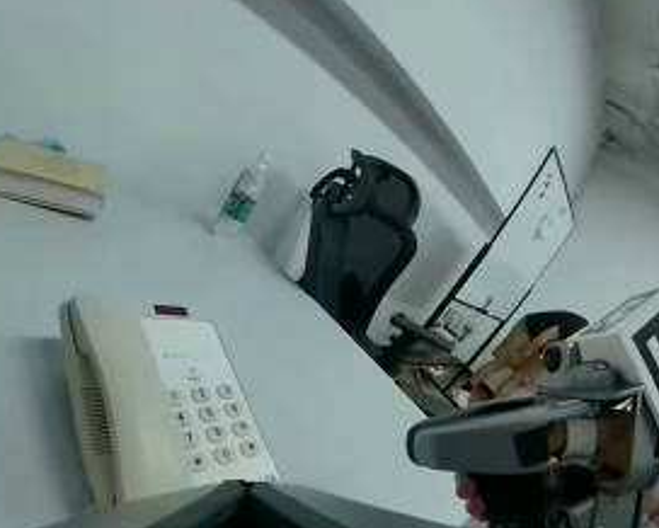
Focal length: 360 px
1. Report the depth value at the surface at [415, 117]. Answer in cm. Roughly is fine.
approx. 172 centimetres
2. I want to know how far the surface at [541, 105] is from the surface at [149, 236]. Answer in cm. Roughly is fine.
approx. 260 centimetres
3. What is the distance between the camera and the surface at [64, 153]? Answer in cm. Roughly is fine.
approx. 65 centimetres
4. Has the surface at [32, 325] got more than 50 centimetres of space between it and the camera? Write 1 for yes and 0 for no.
0
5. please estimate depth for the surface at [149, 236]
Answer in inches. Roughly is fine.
approx. 26 inches
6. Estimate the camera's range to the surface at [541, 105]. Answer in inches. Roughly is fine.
approx. 90 inches
